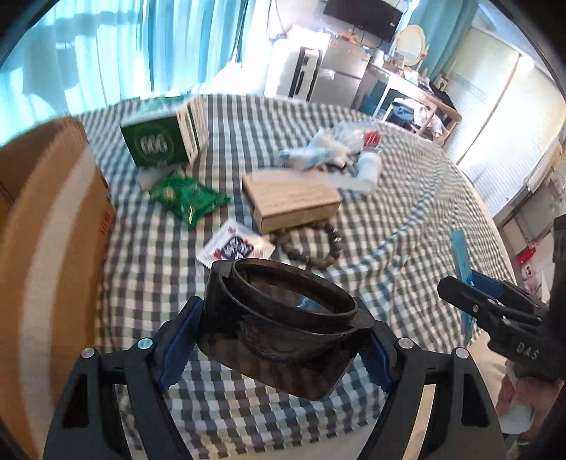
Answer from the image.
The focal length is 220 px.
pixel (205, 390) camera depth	15.2 cm
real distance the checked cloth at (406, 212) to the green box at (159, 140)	38.5 cm
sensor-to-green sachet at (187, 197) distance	22.7 cm
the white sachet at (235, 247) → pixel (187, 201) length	7.5 cm
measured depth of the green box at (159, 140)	21.0 cm
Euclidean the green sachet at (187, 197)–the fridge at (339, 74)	169.9 cm
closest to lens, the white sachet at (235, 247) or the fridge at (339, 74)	the white sachet
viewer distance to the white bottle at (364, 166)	30.1 cm
